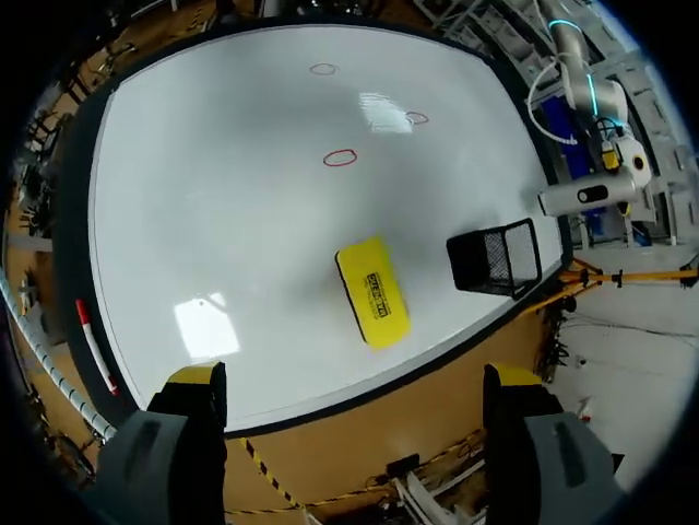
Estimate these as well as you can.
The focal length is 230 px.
How far back from the lens is the surface at 285,411?
1. 0.223 m
2. 0.091 m
3. 0.143 m
4. 0.058 m

1.

Need depth of the surface at 378,454 from the camera.
1. 1.771 m
2. 1.101 m

2.

So how far away from us is the surface at 415,413 in this picture?
1. 1.175 m
2. 2.352 m

1.

Estimate how far the surface at 378,454 lies from the surface at 285,411 in the physical scene.
1. 0.430 m
2. 1.358 m
3. 0.764 m

2.

